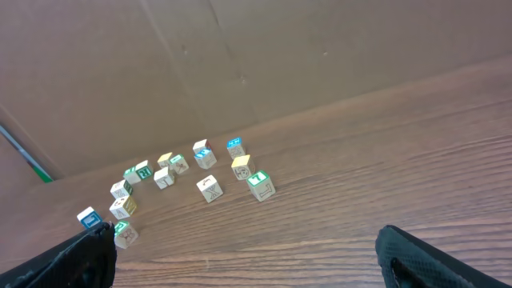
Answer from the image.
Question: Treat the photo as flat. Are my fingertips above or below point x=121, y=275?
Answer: Above

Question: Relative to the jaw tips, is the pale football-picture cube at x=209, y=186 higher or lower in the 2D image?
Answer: Higher

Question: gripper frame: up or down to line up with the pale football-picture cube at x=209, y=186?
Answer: Down

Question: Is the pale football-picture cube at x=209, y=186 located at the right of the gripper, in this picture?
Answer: No

